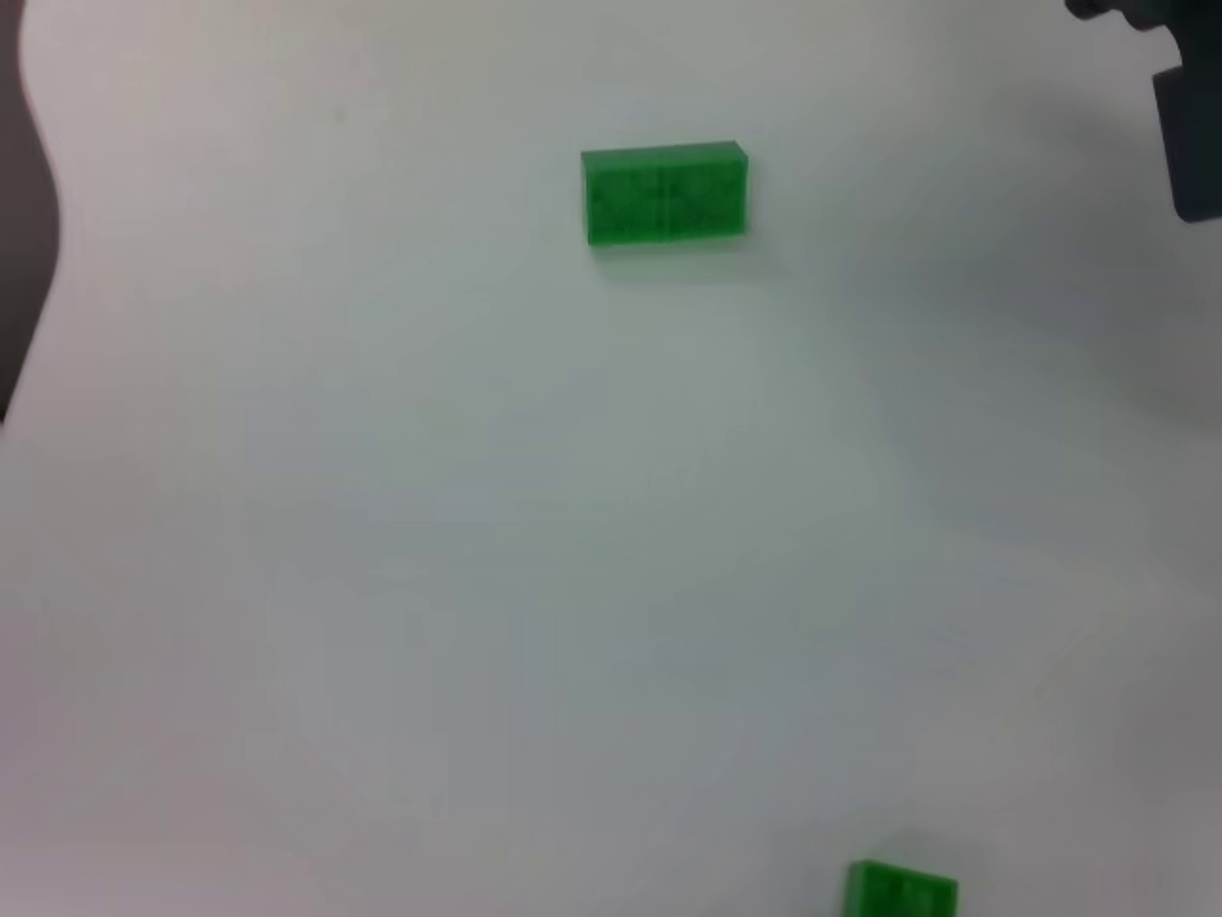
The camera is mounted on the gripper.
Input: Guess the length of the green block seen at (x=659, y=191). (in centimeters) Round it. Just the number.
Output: 3
